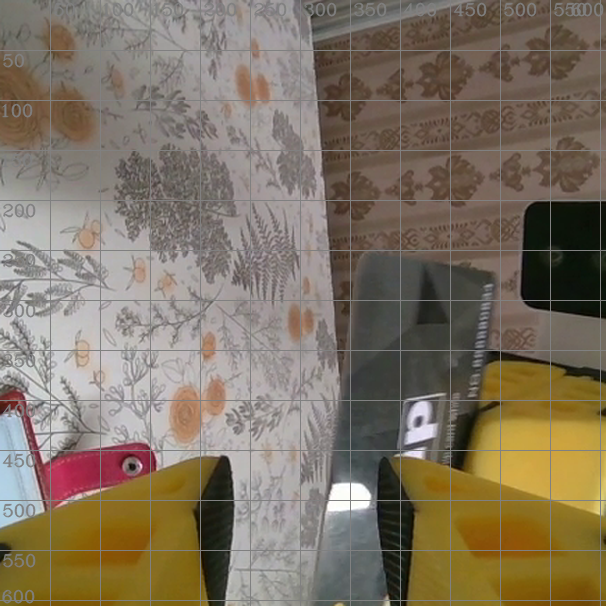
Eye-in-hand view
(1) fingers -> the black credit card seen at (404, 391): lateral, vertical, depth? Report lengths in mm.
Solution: Right 21mm; up 1mm; forward 23mm.
